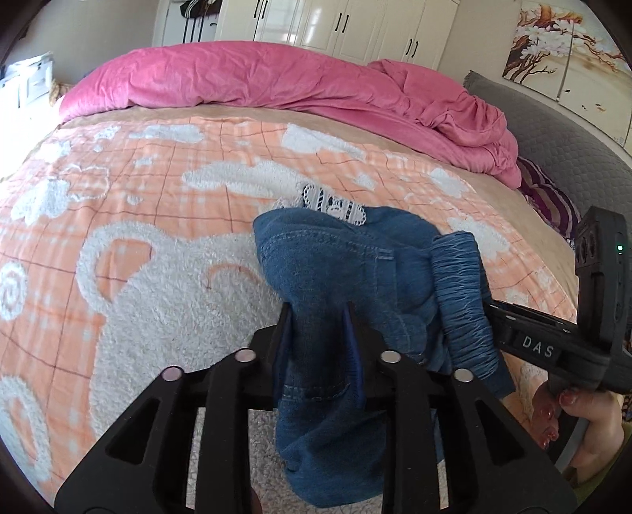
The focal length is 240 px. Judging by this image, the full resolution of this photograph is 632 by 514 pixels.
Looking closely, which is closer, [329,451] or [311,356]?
[329,451]

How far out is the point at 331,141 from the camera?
0.37 metres

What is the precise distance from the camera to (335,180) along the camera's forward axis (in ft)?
1.01

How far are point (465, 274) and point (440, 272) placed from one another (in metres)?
0.02

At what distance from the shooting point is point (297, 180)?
28.8cm

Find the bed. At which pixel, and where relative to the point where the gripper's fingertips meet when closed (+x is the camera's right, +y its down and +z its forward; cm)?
(138, 277), offset (-13.4, -1.6, 1.8)

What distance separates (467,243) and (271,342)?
0.14m

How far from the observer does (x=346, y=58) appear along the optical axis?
6.075 ft

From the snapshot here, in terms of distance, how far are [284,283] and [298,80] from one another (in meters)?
0.62

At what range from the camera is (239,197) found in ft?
0.80

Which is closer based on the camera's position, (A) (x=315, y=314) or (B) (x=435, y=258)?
(A) (x=315, y=314)

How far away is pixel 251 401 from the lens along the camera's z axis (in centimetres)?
6.3

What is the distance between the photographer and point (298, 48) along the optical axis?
540mm

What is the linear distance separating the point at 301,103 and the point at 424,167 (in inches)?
14.32

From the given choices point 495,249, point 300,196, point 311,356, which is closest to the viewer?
point 311,356

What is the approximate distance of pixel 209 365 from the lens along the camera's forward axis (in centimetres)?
12.6

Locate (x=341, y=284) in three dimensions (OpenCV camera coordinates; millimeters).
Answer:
(15, 17, 137)

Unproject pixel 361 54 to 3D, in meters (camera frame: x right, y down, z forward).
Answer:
(0.464, -1.997, 1.817)
